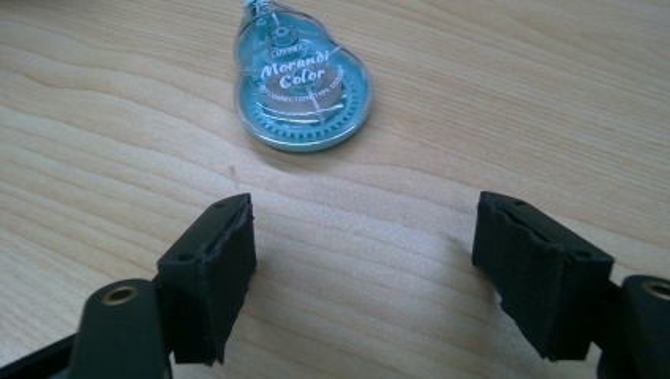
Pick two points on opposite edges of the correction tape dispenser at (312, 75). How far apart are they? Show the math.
Actual size ≈ 5.1 cm
Opposite edges: (239, 75), (368, 75)
Size in the image = 368 - 239 = 129 px
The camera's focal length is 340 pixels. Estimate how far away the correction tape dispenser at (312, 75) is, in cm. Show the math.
Depth = focal length × actual size / size in the image = 340 × 5.1 / 129 = 13.4 cm
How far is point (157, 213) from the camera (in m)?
0.115
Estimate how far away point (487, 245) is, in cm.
8.4
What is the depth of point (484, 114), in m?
0.137
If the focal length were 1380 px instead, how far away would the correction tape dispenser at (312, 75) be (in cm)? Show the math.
Depth = focal length × actual size / size in the image = 1380 × 5.1 / 129 = 54.6 cm
